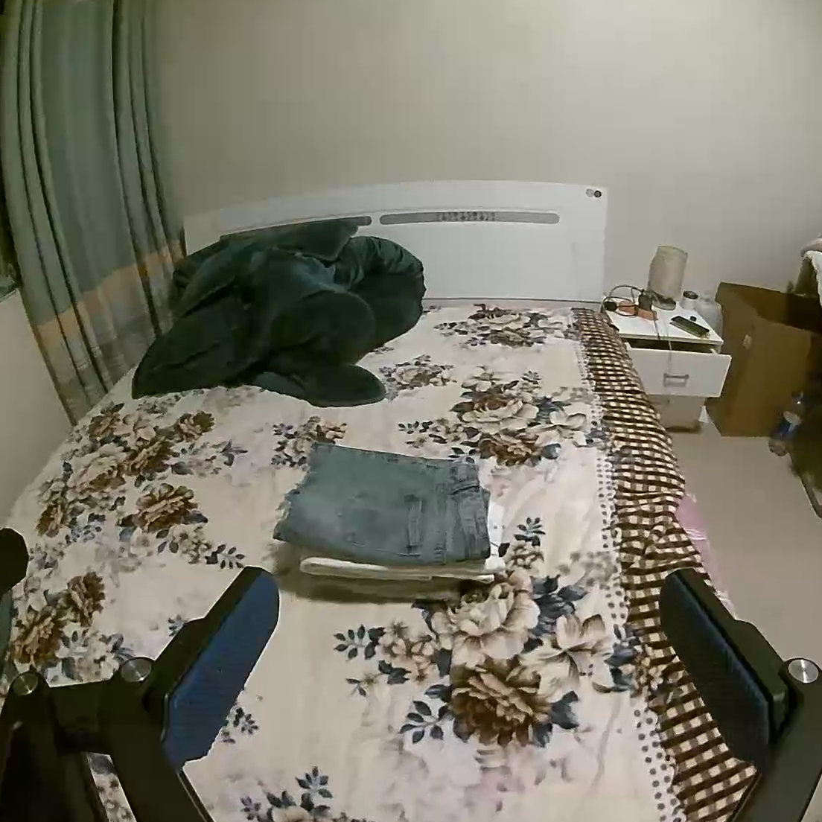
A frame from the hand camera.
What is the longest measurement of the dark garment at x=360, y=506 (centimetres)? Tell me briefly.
Roughly 30.8cm.
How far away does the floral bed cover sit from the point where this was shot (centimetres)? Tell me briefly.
52.9cm, roughly.
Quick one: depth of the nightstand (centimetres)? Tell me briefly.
Estimated at 156.6cm.
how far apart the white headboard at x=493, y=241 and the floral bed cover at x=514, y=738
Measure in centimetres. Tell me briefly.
Around 162.8cm.
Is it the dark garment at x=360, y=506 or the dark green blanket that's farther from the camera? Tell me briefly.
The dark green blanket is further away.
